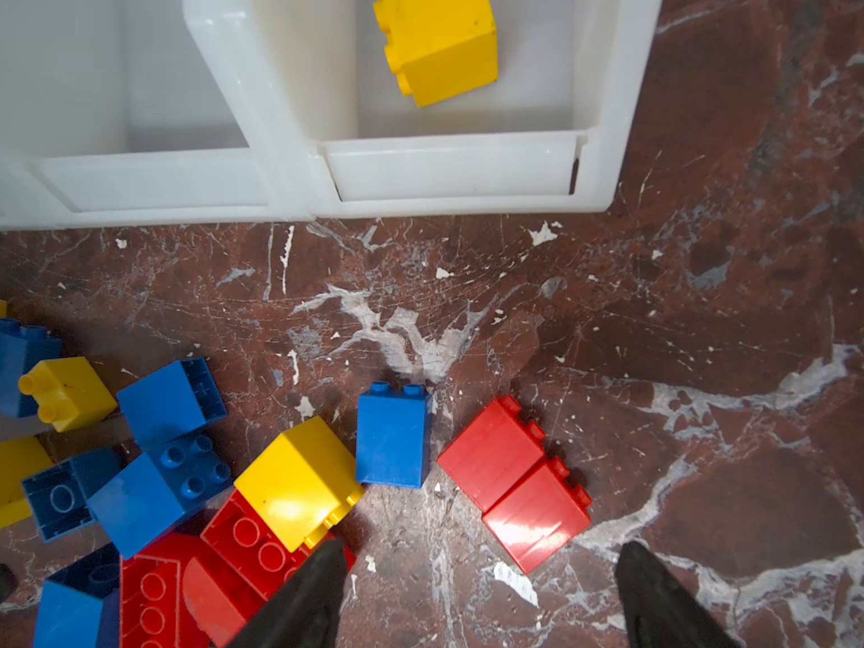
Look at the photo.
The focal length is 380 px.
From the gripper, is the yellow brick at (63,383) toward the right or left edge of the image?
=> left
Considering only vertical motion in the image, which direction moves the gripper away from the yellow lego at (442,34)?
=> down
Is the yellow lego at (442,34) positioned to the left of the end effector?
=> yes
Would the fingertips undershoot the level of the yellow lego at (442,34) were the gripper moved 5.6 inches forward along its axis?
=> no
